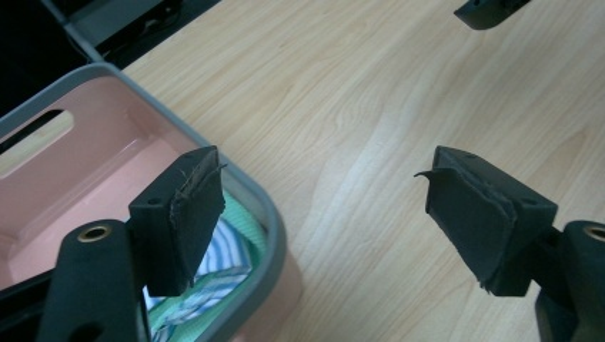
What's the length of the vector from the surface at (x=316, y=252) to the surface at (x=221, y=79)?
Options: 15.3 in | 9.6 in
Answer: 9.6 in
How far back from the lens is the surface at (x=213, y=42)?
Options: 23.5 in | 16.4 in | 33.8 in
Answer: 16.4 in
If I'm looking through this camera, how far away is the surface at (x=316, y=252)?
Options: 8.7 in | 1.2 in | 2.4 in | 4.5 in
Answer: 8.7 in
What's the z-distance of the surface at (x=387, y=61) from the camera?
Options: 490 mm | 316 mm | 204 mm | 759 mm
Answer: 316 mm
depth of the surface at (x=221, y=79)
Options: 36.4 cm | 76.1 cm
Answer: 36.4 cm
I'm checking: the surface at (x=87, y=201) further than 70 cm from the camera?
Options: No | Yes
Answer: No
